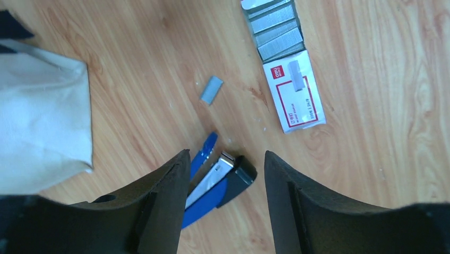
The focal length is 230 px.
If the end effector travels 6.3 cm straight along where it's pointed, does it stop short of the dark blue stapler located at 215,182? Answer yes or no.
No.

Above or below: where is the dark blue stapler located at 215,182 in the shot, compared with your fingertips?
Below.

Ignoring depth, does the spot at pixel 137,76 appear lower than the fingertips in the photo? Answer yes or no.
No.

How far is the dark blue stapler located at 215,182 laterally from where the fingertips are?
1.4 cm to the left.

